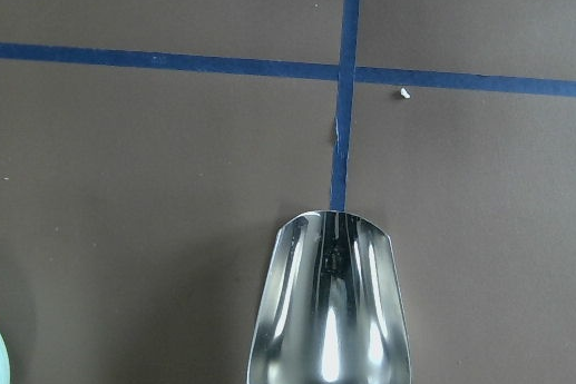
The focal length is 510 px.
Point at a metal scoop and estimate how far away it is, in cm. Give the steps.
Pixel: (330, 366)
Edge pixels: (252, 347), (407, 347)
Apparent size = 407 - 252 = 155 px
Physical size ~ 9.5 cm
Distance = focal length * physical size / apparent size = 510 * 9.5 / 155 = 31.3 cm
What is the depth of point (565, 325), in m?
0.346
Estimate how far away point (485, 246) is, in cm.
34.1
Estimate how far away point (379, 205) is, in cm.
33.8
